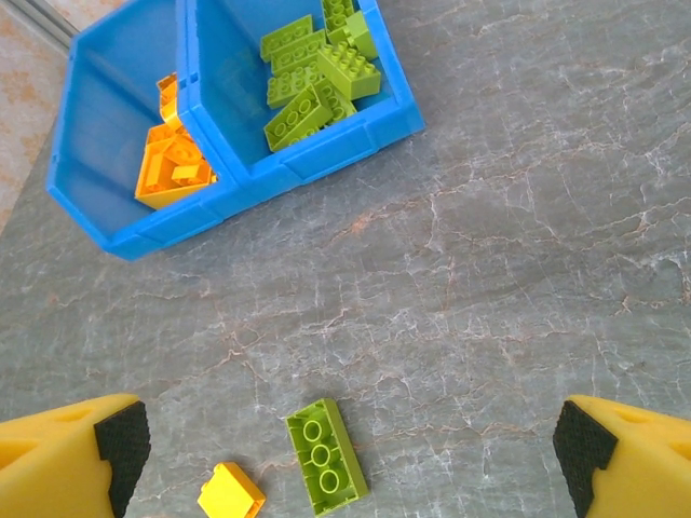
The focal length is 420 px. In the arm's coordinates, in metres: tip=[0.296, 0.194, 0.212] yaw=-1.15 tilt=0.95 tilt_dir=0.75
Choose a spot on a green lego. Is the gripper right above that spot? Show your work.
Green lego: pixel (335, 480)
Where the gripper would land: (485, 434)
Error right in the image ≈ -0.096 m
Error up in the image ≈ -0.027 m
Image right, in the arm's axes = (cos(yaw), sin(yaw)) = (cos(-1.15), sin(-1.15)) = (0.408, -0.913)
Image up, in the arm's axes = (-sin(yaw), cos(yaw)) = (0.913, 0.408)
Move = error right × image right + error up × image up = -0.096 × (0.408, -0.913) + (-0.027) × (0.913, 0.408) = (-0.064, 0.077) m
Target = tip + move = (0.296, 0.194) + (-0.064, 0.077) = (0.232, 0.271) m
Length of the move = √((-0.064)² + 0.077²) = 0.100 m
Lined up (within 0.02 m)? 0.100 ≥ 0.02, so no
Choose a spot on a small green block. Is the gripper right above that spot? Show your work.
Small green block: pixel (296, 54)
Where the gripper would land: (485, 434)
Error right in the image ≈ -0.142 m
Error up in the image ≈ 0.368 m
Image right, in the arm's axes = (cos(yaw), sin(yaw)) = (cos(-1.15), sin(-1.15)) = (0.408, -0.913)
Image up, in the arm's axes = (-sin(yaw), cos(yaw)) = (0.913, 0.408)
Move = error right × image right + error up × image up = -0.142 × (0.408, -0.913) + 0.368 × (0.913, 0.408) = (0.278, 0.280) m
Target = tip + move = (0.296, 0.194) + (0.278, 0.280) = (0.574, 0.474) m
Length of the move = √(0.278² + 0.280²) = 0.395 m
Lined up (within 0.02 m)? 0.395 ≥ 0.02, so no
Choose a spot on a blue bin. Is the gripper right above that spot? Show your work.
Blue bin: pixel (205, 40)
Where the gripper would land: (485, 434)
Error right in the image ≈ -0.175 m
Error up in the image ≈ 0.307 m
Image right, in the arm's axes = (cos(yaw), sin(yaw)) = (cos(-1.15), sin(-1.15)) = (0.408, -0.913)
Image up, in the arm's axes = (-sin(yaw), cos(yaw)) = (0.913, 0.408)
Move = error right × image right + error up × image up = -0.175 × (0.408, -0.913) + 0.307 × (0.913, 0.408) = (0.209, 0.285) m
Target = tip + move = (0.296, 0.194) + (0.209, 0.285) = (0.505, 0.479) m
Length of the move = √(0.209² + 0.285²) = 0.353 m
Lined up (within 0.02 m)? 0.353 ≥ 0.02, so no
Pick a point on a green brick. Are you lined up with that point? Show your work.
Green brick: pixel (308, 112)
Where the gripper would land: (485, 434)
Error right in the image ≈ -0.113 m
Error up in the image ≈ 0.262 m
Image right, in the arm's axes = (cos(yaw), sin(yaw)) = (cos(-1.15), sin(-1.15)) = (0.408, -0.913)
Image up, in the arm's axes = (-sin(yaw), cos(yaw)) = (0.913, 0.408)
Move = error right × image right + error up × image up = -0.113 × (0.408, -0.913) + 0.262 × (0.913, 0.408) = (0.193, 0.210) m
Target = tip + move = (0.296, 0.194) + (0.193, 0.210) = (0.489, 0.404) m
Length of the move = √(0.193² + 0.210²) = 0.285 m
Lined up (within 0.02 m)? 0.285 ≥ 0.02, so no
